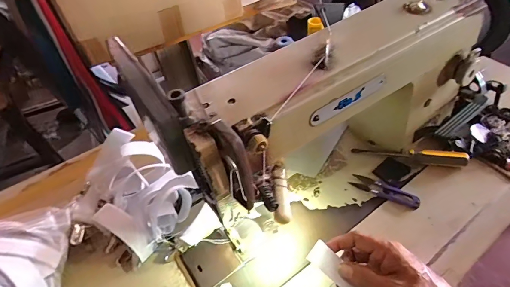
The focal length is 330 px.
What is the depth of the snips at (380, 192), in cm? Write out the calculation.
Edges: (352, 175), (419, 205)
Physical span parallel to the image plane ≈ 10.4 cm
Span in the image = √((419 − 352)² + (205 − 175)²) = 73 px
Depth = focal length × physical span / span in the image = 330 × 10.4 / 73 = 47.0 cm
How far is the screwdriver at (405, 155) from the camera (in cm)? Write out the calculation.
Edges: (351, 152), (469, 160)
Physical span parallel to the image plane ≈ 17.9 cm
Span in the image = √((469 − 351)² + (160 − 152)²) = 118 px
Depth = focal length × physical span / span in the image = 330 × 17.9 / 118 = 50.1 cm
